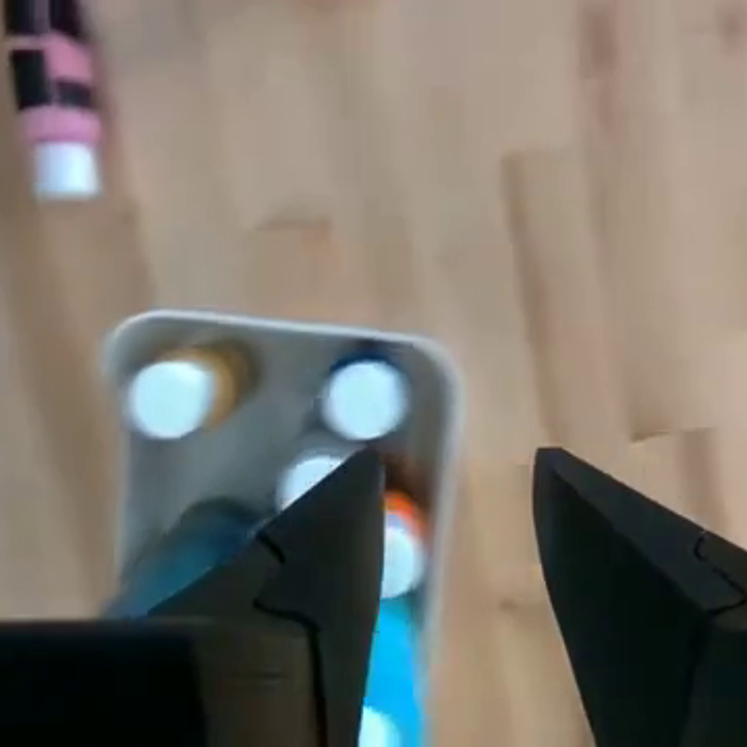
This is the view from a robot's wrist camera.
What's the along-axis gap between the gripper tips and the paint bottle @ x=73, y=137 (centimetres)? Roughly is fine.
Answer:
22 centimetres
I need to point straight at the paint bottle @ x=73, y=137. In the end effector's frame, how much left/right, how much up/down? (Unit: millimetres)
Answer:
160 millimetres to the left; 46 millimetres up
